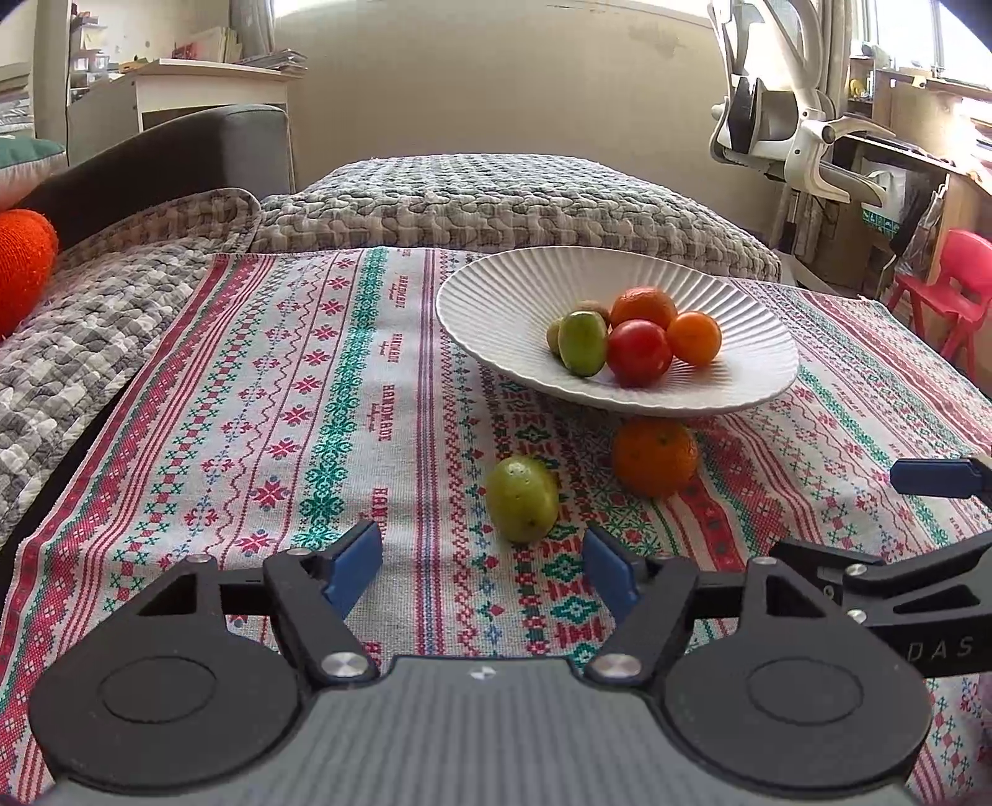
<question>The white ribbed plate — depth? [mm]</question>
<answer>Approx. 288 millimetres</answer>
<question>Would you say the loose green fruit is wider than 45 millimetres? (yes/no)</question>
<answer>No</answer>
<question>Distance from camera: which is greater, the striped embroidered cloth or the loose orange?</question>
<answer>The striped embroidered cloth</answer>
<question>dist the loose green fruit at pixel (x=520, y=507) to the loose orange at pixel (x=653, y=457)? [mm]</question>
<answer>Approx. 61 millimetres</answer>
<question>Which would the camera see as farther away: the loose green fruit or the grey quilted cushion?</question>
<answer>The grey quilted cushion</answer>
